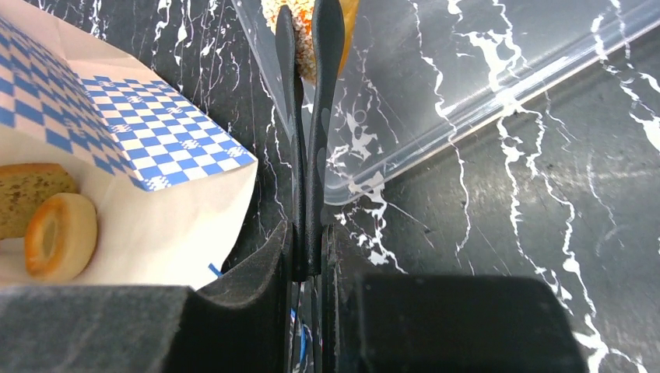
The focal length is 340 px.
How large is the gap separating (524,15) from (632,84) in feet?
0.235

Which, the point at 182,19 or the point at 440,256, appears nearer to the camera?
the point at 440,256

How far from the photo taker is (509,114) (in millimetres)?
203

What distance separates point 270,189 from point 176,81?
17.7cm

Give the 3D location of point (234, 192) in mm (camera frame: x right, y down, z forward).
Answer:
(-79, 2, 279)

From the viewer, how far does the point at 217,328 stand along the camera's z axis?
0.136ft

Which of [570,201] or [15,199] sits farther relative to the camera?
[15,199]

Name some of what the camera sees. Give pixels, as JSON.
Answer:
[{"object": "ring donut", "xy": [61, 235]}]

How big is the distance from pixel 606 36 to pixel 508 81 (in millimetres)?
52

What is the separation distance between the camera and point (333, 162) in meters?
0.254

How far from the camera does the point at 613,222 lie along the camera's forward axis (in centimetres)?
17.4

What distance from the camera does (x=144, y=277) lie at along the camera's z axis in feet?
1.064

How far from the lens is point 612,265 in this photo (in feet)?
0.564

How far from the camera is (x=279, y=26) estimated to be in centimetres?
14.4

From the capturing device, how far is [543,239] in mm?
187

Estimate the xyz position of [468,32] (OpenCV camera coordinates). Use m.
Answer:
(0.091, -0.104, 0.220)

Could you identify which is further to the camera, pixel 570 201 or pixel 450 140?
pixel 450 140
